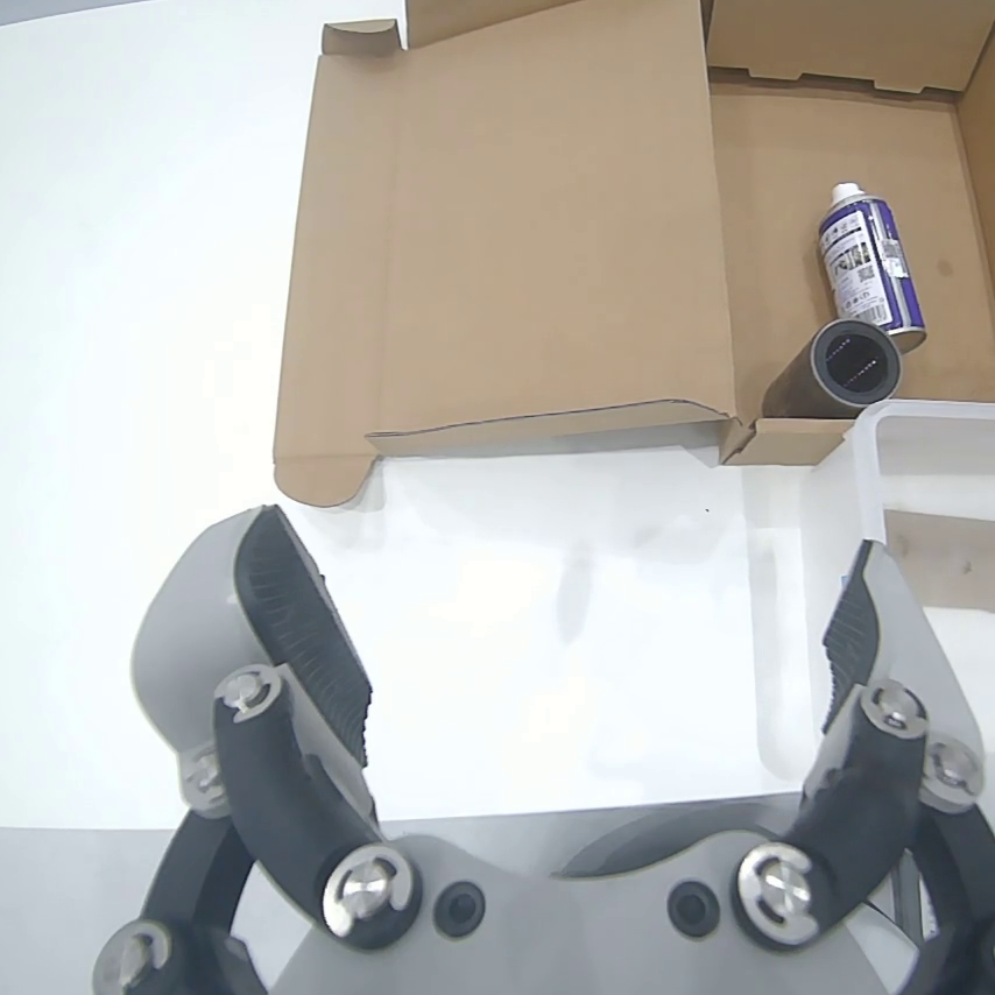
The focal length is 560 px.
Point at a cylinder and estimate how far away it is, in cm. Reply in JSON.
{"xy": [842, 364], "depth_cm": 30.5}
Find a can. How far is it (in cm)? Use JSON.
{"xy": [867, 260], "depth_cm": 33.0}
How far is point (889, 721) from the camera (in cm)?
8.2
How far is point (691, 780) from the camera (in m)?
0.314
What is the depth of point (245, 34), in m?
0.399
